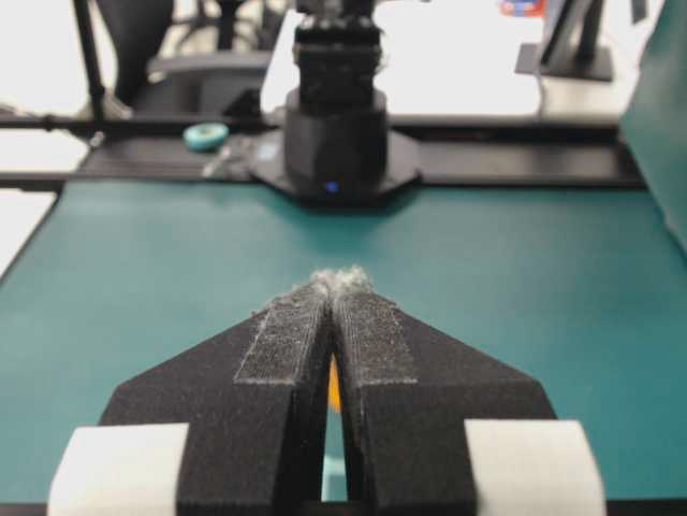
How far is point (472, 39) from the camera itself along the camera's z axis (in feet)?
3.88

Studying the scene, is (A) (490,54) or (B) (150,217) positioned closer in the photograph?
(B) (150,217)

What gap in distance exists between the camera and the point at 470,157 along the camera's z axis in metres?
0.76

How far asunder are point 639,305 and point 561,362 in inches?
4.46

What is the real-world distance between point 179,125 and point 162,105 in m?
0.29

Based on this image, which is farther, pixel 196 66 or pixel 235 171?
pixel 196 66

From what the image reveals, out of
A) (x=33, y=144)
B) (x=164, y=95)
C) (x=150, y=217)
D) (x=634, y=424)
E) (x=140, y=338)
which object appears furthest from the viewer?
(x=164, y=95)

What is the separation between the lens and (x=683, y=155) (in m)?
0.59

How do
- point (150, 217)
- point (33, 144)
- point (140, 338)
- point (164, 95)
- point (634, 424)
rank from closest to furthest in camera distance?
point (634, 424) → point (140, 338) → point (150, 217) → point (33, 144) → point (164, 95)

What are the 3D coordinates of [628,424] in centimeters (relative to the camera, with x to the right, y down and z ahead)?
(18.8, 10.1, 45.3)

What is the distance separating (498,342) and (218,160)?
373 mm

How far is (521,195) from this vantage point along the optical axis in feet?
2.38

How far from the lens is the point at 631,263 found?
622 millimetres

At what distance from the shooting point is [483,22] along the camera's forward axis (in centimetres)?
127.4

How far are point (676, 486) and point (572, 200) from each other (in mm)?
370

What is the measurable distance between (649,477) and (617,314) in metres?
0.17

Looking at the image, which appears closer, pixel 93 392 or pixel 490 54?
pixel 93 392

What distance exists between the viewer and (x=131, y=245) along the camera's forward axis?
24.59 inches

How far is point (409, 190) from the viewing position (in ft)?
2.37

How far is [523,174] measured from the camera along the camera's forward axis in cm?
73.3

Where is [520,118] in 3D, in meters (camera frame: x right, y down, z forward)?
(0.212, -0.174, 0.817)

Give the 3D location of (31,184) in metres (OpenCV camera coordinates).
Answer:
(-0.316, -0.085, 0.716)

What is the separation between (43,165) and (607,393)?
0.60 meters
